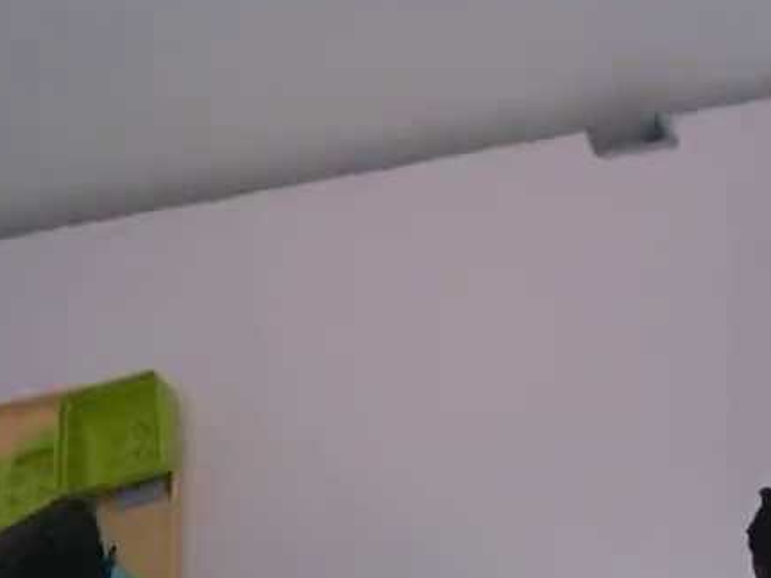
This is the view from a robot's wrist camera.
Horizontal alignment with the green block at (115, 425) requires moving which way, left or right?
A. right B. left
B
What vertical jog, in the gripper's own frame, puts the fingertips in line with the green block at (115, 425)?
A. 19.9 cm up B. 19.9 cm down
B
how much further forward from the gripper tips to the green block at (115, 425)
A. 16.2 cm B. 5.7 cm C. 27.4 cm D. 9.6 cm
C
